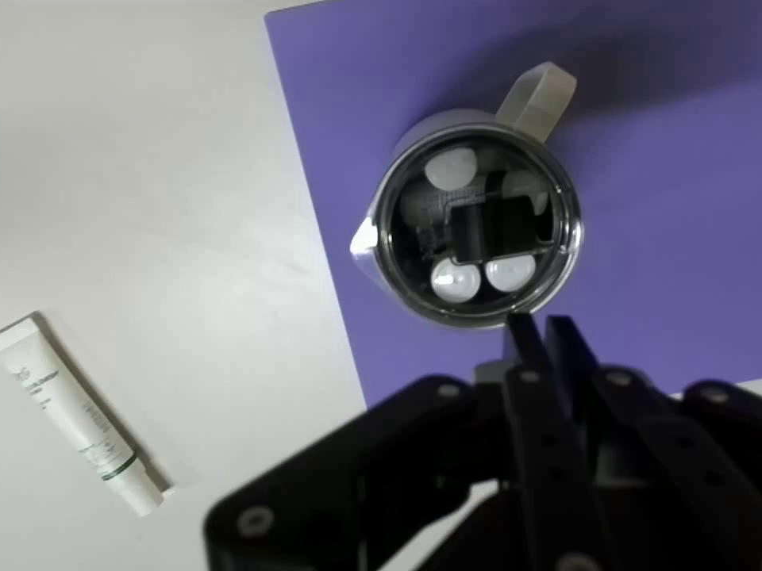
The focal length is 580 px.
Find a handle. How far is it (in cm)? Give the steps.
Position in the image: (536, 99)
Edge pixels: (519, 131), (557, 66)
Span in the image = √((557 - 519)² + (131 - 66)²) = 75 px
Actual span ≈ 3.0 cm
Depth = focal length · actual span / span in the image = 580 · 3.0 / 75 = 23.2 cm
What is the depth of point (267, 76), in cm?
29.9
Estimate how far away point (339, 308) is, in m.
0.35
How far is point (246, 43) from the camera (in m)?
0.29
